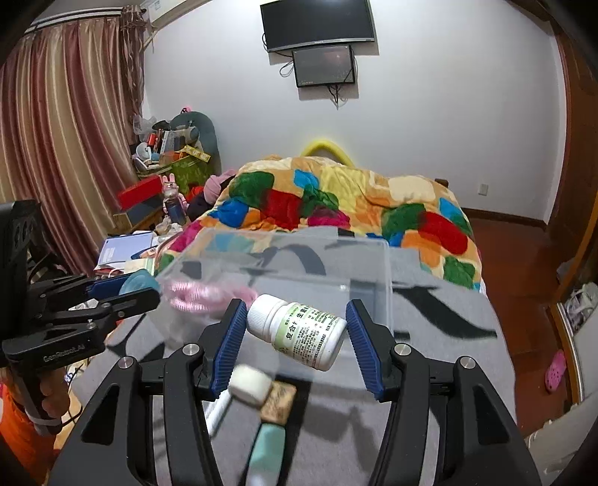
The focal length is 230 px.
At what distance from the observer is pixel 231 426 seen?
0.161 metres

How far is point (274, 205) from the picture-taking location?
2.437 ft

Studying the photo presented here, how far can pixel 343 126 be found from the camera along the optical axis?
56.74 inches

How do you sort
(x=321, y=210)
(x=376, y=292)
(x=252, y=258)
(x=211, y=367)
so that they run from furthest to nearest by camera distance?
(x=321, y=210) > (x=252, y=258) > (x=376, y=292) > (x=211, y=367)

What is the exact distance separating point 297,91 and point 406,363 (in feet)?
5.664

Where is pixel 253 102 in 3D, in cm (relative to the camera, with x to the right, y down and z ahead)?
(-29.8, -109.9, 147.6)

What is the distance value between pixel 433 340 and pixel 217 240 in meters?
0.322

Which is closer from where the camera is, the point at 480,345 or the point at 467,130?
the point at 480,345

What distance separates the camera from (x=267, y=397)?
0.177 meters

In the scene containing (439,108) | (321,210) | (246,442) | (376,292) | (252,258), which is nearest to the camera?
(246,442)

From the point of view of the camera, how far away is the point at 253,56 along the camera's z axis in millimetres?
1238

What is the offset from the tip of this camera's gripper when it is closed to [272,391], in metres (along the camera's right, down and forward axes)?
(-0.021, 0.095, 0.053)

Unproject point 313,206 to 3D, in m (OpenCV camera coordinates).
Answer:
(0.065, -0.140, 0.763)

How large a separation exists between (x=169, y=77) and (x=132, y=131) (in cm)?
59.4

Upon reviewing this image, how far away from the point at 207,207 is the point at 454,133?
1681 millimetres

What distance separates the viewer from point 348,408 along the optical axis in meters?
0.169

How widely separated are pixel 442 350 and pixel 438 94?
166.6cm

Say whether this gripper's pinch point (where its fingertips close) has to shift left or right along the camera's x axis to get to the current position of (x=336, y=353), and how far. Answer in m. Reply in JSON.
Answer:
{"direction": "right", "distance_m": 0.020}

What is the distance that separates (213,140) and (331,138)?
3.016ft

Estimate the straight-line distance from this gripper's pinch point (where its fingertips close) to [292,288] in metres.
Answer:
0.188

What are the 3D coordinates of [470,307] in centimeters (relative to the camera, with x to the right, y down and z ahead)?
(23.9, 8.0, 23.6)

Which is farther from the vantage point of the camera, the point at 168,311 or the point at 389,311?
the point at 168,311

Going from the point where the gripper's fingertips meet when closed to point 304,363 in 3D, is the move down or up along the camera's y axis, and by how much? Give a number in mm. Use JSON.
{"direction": "down", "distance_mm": 20}

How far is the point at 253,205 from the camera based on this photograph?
2.429ft

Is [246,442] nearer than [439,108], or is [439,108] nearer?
[246,442]

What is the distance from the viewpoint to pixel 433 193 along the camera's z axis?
674 mm

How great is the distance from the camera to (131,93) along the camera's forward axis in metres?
1.326
